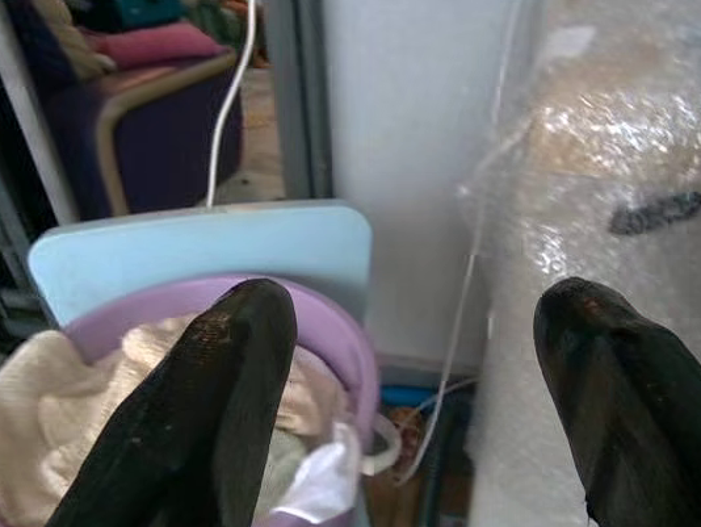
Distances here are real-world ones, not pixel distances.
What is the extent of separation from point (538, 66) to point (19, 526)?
485 millimetres

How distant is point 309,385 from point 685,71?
37.8cm

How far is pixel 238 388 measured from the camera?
69 mm

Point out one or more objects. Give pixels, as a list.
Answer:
- white cable (474, 249)

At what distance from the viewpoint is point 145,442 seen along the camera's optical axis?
6.1 centimetres

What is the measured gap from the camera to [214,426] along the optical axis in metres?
0.063

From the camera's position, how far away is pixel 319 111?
0.910m

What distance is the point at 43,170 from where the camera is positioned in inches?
50.52

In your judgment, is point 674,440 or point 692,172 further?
point 692,172

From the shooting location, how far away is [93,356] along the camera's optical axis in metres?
0.547

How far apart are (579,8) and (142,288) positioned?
512mm

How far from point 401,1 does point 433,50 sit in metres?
0.088

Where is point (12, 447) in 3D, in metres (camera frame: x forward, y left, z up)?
(0.439, 0.271, -0.148)

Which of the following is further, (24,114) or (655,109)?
(24,114)

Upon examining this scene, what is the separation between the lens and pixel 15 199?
1215 millimetres

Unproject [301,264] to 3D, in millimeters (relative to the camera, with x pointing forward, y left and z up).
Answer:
(623, 56, -2)

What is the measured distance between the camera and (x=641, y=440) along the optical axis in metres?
0.065

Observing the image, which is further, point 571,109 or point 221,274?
point 221,274
